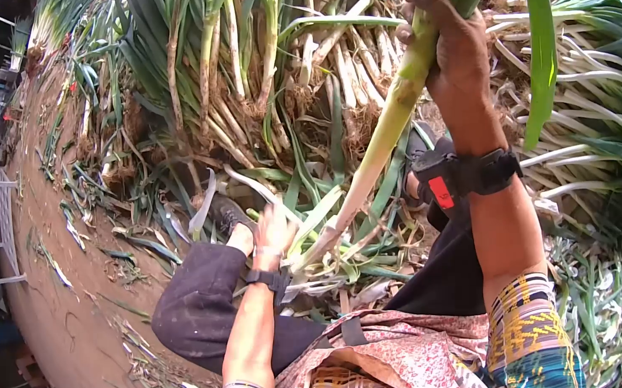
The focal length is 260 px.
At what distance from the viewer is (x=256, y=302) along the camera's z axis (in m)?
0.375

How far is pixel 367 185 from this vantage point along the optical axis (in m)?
0.304

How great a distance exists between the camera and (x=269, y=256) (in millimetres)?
425

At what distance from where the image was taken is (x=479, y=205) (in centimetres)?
21.4

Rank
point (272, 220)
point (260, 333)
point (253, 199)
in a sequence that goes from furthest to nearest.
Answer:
point (253, 199)
point (272, 220)
point (260, 333)

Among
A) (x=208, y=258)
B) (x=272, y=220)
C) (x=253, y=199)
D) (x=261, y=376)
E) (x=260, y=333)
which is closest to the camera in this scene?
(x=261, y=376)

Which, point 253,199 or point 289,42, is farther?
point 253,199

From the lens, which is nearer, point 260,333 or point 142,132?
point 260,333

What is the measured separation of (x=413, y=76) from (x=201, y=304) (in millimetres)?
490

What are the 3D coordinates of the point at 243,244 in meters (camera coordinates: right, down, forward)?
(-0.182, 0.139, 0.683)

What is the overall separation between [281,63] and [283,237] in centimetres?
47.1

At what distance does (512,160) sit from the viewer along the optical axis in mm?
166

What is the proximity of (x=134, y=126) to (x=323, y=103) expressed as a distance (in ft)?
2.303

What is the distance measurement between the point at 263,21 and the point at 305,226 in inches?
20.91

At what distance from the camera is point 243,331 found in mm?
346

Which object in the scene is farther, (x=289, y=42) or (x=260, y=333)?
(x=289, y=42)

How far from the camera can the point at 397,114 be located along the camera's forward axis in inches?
8.75

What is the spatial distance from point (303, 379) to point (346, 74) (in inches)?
25.26

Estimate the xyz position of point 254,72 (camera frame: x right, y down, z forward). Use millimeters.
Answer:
(-148, -314, 609)

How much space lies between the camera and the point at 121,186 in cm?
91.3

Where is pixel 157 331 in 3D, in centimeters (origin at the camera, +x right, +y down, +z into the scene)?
(-27.8, 25.9, 36.5)

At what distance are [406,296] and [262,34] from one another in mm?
653

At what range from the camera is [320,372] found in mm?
265
